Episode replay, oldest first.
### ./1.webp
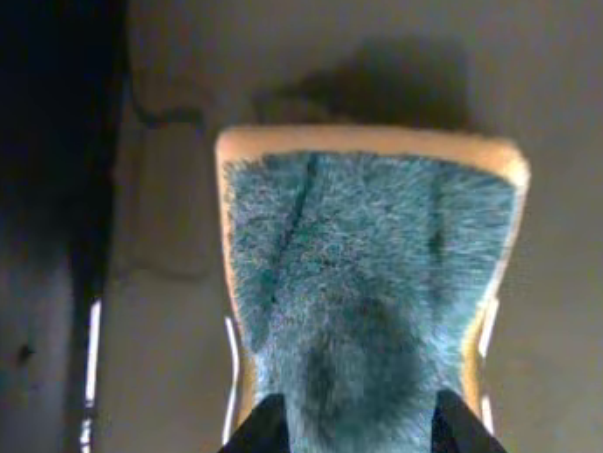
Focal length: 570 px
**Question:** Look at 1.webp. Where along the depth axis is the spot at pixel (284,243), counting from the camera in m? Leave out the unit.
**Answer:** 0.097

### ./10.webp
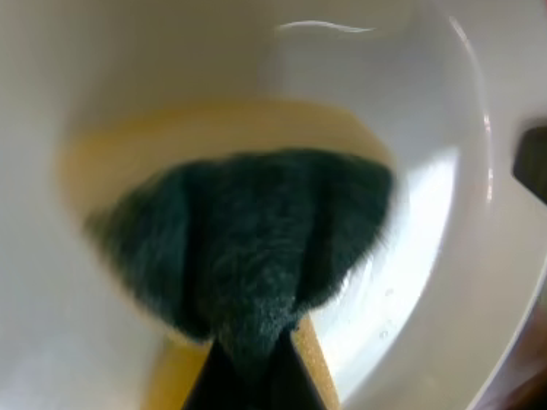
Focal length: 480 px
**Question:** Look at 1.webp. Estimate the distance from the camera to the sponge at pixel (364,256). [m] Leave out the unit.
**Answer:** 0.096

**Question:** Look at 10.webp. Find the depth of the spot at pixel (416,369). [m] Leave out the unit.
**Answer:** 0.143

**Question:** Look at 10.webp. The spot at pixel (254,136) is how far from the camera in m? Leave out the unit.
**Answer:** 0.095

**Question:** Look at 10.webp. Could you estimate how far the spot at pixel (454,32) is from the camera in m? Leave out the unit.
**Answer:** 0.107

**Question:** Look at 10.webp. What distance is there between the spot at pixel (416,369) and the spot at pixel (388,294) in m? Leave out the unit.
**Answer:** 0.027

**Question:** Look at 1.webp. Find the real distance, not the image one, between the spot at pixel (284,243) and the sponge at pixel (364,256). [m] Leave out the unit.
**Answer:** 0.014

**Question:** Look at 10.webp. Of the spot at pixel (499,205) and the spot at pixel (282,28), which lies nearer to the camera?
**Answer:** spot at pixel (282,28)

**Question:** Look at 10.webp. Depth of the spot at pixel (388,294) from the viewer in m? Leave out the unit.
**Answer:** 0.135

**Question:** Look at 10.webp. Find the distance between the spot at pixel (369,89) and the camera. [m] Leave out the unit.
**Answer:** 0.107

